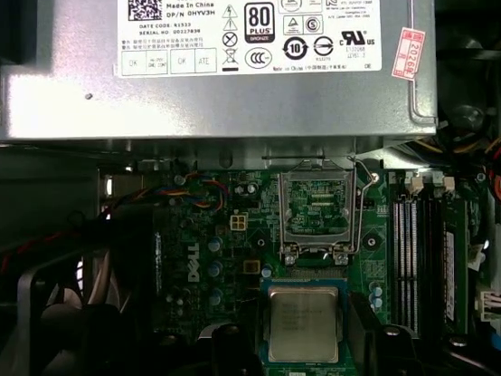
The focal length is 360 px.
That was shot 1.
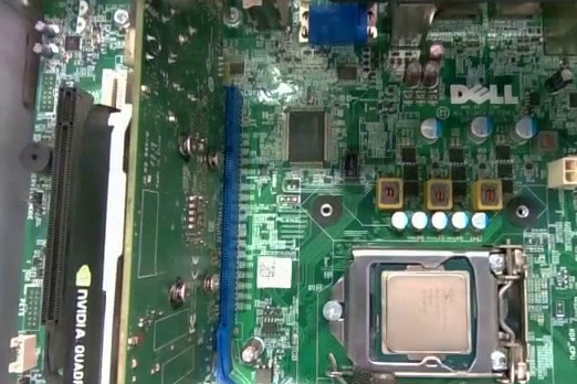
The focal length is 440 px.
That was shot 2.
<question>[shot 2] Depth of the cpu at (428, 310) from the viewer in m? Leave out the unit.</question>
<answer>0.159</answer>
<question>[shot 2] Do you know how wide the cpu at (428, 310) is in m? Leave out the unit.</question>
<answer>0.032</answer>
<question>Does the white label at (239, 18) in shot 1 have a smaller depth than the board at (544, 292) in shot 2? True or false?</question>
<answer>True</answer>
